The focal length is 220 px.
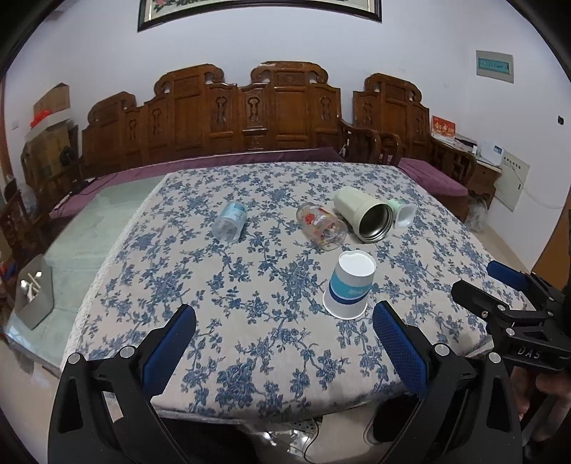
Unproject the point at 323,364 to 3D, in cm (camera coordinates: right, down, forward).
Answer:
(5.0, 15.7, 24.8)

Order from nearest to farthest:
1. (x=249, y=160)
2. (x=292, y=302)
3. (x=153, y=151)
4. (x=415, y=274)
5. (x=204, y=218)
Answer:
(x=292, y=302)
(x=415, y=274)
(x=204, y=218)
(x=249, y=160)
(x=153, y=151)

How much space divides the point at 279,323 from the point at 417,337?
242 mm

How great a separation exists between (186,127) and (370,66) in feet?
4.613

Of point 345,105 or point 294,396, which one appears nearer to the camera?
point 294,396

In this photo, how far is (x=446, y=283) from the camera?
0.344 metres

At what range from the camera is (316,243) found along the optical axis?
433mm

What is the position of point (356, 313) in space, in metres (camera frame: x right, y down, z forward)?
(0.105, 0.105, 0.300)

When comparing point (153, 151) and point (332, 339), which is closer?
point (332, 339)

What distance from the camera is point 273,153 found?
129.6cm

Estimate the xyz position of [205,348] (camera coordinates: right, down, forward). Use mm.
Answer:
(-110, 144, 261)

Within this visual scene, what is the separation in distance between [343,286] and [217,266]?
8.98 inches

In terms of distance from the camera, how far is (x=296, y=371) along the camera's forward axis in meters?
0.242

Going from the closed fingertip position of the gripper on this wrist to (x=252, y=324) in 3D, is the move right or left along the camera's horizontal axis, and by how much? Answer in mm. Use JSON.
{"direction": "left", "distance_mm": 46}

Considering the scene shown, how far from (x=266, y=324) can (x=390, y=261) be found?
0.270 meters

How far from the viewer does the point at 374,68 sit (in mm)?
1143

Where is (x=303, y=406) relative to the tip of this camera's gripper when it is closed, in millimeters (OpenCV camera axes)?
(22, 159, 76)

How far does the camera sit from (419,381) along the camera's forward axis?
5.9 centimetres

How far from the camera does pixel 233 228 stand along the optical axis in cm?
41.7

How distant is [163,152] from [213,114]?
1.478 feet

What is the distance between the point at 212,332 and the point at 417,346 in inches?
10.91

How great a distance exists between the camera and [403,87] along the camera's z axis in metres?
1.194

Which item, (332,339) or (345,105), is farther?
(345,105)

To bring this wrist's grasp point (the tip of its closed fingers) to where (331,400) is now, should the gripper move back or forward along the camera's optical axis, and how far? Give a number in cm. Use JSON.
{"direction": "forward", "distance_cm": 7.9}

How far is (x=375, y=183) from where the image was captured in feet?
2.290

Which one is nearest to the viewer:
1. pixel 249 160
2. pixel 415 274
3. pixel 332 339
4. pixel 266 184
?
pixel 332 339

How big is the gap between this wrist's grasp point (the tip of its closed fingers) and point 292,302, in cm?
20.8
